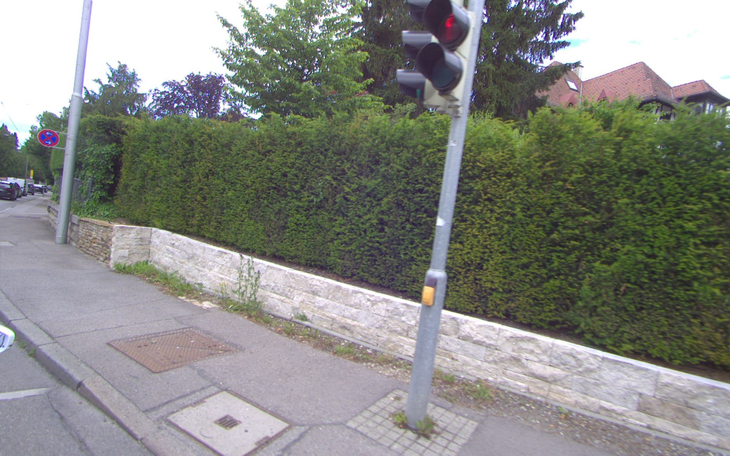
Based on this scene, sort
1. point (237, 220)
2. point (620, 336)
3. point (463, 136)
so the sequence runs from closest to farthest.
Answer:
point (463, 136) → point (620, 336) → point (237, 220)

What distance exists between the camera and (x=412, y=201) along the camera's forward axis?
4847 mm

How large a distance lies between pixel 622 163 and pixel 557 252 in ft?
3.46

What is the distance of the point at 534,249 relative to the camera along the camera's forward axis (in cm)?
404

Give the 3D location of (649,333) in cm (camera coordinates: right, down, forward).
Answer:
(259, 83, 343)

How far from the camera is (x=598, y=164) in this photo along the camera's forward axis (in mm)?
3802

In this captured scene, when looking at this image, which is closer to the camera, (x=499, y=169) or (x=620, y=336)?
(x=620, y=336)

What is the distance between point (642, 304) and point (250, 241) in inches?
214

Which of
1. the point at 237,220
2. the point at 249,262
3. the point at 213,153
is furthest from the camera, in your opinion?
the point at 213,153

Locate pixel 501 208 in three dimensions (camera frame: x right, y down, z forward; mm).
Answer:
(1529, -328, 4248)

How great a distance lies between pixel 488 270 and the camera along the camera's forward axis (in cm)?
429

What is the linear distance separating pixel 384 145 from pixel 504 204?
1866mm

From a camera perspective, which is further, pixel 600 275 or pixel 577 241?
pixel 577 241

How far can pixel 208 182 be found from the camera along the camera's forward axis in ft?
24.2

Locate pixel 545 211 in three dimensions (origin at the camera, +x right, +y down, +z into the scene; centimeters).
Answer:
(193, -28, 407)

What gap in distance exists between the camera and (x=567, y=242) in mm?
3907

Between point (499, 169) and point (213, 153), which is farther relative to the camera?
point (213, 153)

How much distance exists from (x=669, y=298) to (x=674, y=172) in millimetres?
1138

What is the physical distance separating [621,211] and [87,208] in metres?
10.9

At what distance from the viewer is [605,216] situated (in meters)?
3.79

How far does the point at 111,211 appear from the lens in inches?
373

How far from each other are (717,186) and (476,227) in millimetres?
2121

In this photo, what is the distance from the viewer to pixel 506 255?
13.7 ft
